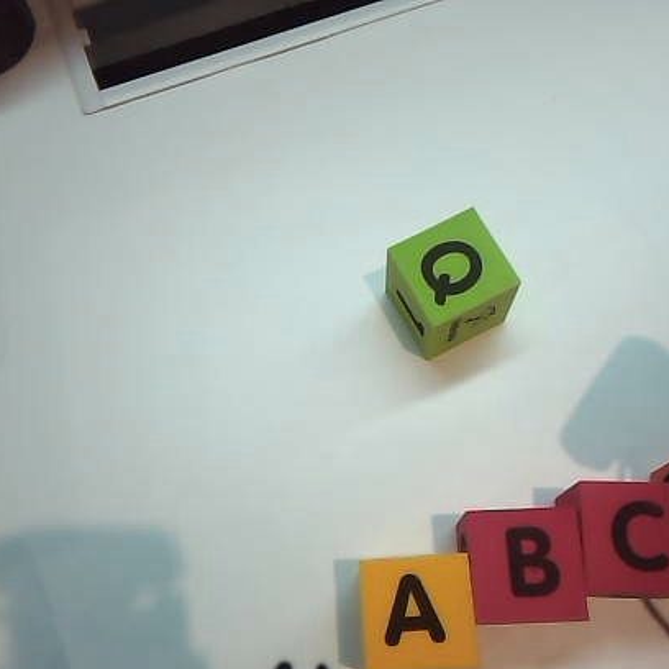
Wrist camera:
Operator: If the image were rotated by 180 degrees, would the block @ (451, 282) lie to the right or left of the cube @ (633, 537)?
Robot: Right
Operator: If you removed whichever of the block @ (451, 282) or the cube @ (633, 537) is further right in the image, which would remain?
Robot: The block
